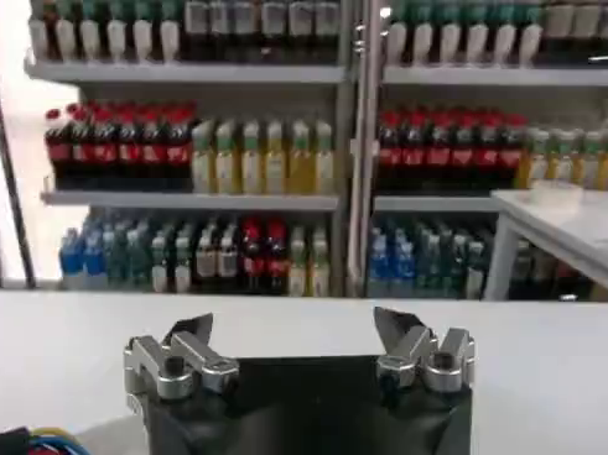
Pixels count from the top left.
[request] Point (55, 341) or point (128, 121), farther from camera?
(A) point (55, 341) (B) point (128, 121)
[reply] (B)
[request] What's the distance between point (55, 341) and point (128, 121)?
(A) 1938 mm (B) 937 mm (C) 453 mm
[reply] (B)
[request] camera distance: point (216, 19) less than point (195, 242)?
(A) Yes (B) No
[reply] (A)
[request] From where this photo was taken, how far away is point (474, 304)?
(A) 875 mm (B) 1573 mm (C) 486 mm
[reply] (C)
